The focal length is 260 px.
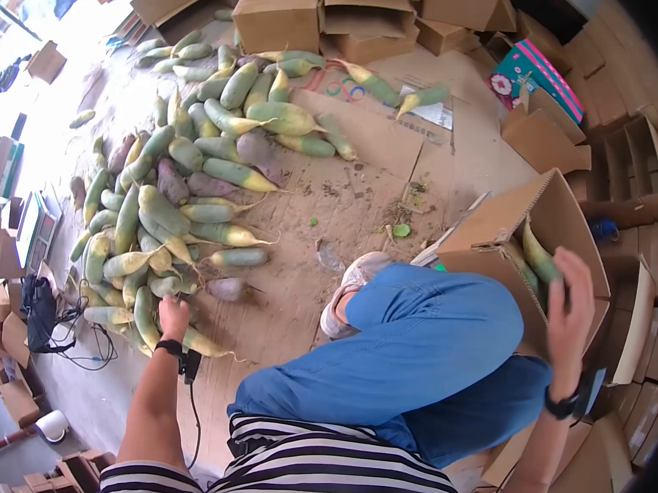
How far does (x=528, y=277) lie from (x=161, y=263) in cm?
90.1

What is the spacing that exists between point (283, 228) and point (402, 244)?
0.33 metres

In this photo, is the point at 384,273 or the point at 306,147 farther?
the point at 306,147

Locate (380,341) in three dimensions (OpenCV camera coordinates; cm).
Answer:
(6.3, 11.3, 29.5)

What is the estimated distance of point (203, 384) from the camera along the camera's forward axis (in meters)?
0.65

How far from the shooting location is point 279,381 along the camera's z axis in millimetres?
326

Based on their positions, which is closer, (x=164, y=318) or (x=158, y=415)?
(x=158, y=415)

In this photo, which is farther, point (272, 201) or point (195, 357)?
point (272, 201)

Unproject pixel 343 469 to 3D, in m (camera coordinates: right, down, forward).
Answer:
(0.020, 0.220, 0.187)

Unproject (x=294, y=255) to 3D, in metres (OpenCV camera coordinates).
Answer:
(-0.092, 0.023, 0.691)

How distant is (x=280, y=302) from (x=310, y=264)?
0.13 metres

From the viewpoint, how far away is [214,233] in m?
0.65

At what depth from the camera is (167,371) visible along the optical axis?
325mm

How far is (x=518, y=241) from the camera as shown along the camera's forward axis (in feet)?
1.66

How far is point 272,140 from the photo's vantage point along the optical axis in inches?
27.76

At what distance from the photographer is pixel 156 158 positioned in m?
0.64

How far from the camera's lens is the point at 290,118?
59.6 cm

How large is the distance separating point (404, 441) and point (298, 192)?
0.63 metres

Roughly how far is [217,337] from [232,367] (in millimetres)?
102

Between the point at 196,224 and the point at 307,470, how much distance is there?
2.107 feet

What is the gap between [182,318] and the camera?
46.4 cm

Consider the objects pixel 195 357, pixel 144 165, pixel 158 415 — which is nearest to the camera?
pixel 158 415

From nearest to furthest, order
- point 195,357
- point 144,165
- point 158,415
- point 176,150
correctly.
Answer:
point 158,415, point 195,357, point 144,165, point 176,150
